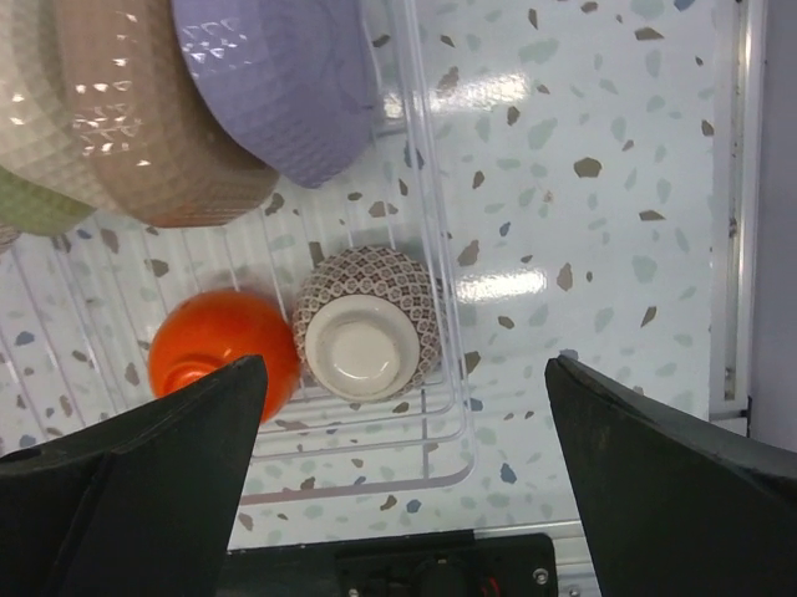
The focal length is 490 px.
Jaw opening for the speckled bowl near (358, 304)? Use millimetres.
93 mm
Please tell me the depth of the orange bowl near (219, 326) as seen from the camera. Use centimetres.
33 cm
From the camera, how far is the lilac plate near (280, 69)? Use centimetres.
21 cm
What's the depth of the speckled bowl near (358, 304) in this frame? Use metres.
0.30 m
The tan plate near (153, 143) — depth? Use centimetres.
21 cm
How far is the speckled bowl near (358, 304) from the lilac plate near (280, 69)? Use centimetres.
14 cm
